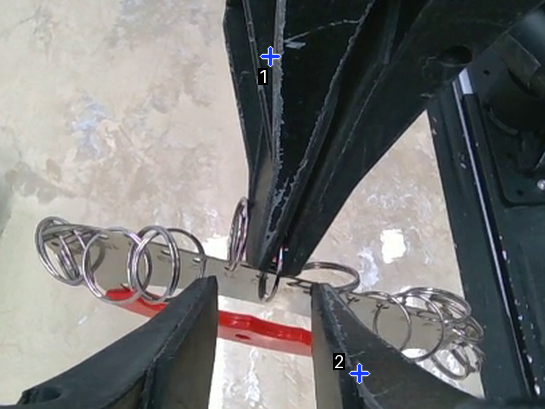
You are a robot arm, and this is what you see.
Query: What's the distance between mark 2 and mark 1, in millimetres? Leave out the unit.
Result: 85
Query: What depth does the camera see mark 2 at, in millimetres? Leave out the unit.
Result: 82
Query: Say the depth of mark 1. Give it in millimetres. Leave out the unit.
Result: 135
